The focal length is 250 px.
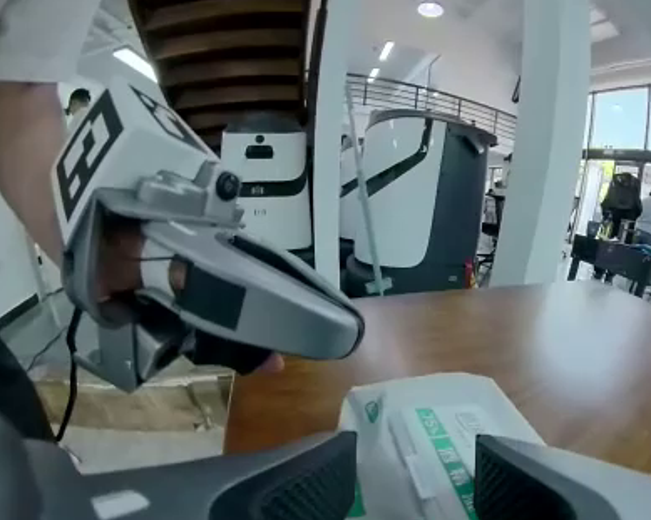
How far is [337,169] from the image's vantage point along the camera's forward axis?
3.123 ft

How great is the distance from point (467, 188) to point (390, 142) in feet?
1.502

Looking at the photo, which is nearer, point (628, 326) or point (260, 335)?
point (260, 335)

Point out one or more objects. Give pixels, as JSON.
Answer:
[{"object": "pack", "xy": [434, 517]}, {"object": "raised white lid strip", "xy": [414, 457]}]

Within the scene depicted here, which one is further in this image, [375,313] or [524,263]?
[524,263]

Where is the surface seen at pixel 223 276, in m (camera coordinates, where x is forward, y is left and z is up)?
(0.102, 0.040, -0.006)

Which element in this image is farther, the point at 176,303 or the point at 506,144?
the point at 506,144

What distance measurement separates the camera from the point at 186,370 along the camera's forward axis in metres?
0.915

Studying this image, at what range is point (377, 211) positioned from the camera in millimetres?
1287

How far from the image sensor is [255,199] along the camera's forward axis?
1.614m

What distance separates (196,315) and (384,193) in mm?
1248

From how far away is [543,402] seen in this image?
0.149m

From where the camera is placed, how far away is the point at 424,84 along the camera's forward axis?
6.082 m

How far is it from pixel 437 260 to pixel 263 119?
4.341ft

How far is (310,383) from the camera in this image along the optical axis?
23.1 cm

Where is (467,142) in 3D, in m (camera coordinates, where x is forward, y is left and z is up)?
(1.133, -0.677, 0.638)

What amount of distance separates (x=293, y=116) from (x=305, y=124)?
0.148 metres

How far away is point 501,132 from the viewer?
5.924m
